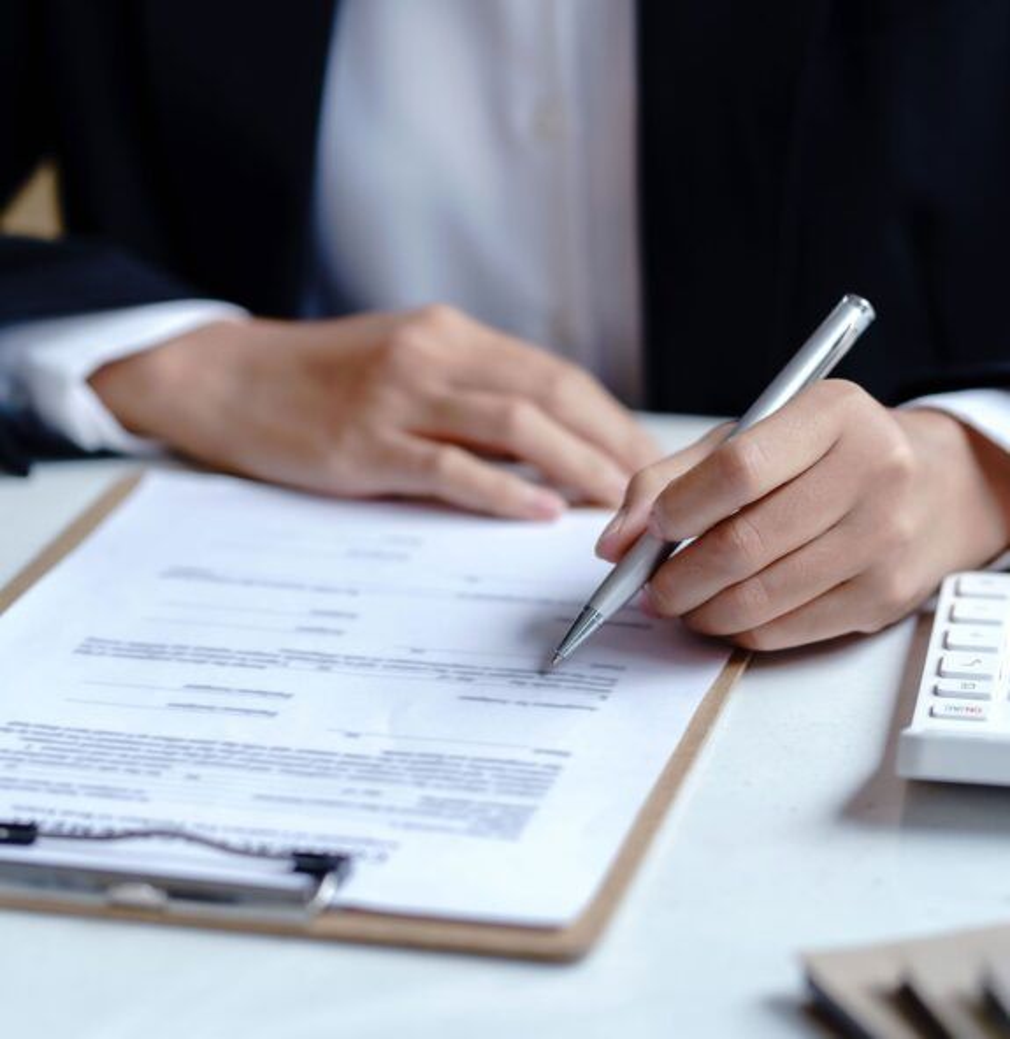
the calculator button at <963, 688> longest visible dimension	1.4 cm
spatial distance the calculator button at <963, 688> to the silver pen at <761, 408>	10.5 cm
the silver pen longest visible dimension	13.1 cm
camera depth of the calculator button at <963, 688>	66.6 cm
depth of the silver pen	72.9 cm
